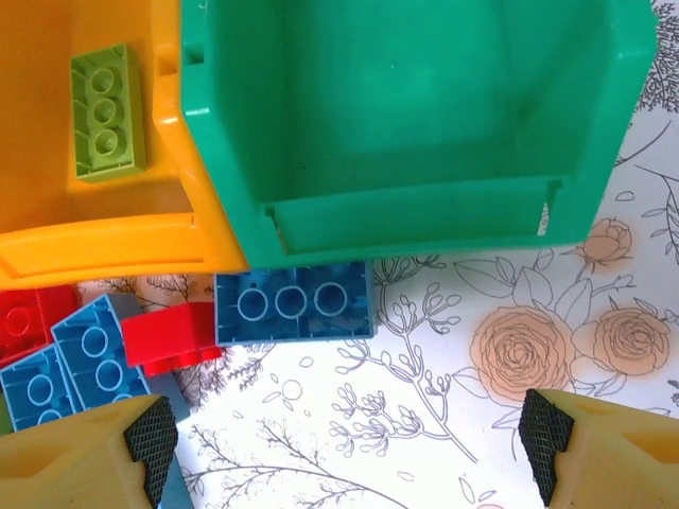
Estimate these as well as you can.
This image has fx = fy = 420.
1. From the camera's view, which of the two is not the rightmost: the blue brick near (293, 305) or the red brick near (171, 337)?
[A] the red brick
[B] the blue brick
[A]
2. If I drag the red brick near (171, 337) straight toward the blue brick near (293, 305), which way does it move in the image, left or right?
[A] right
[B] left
[A]
